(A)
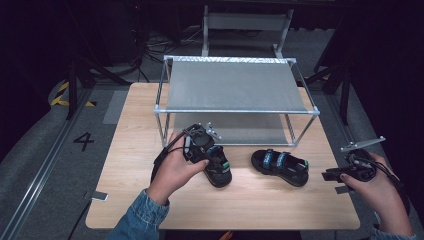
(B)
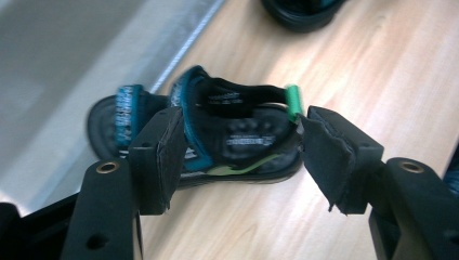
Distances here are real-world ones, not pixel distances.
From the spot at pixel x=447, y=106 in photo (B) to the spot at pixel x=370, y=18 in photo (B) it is 12.0 cm.
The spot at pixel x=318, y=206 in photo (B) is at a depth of 21.3 cm.
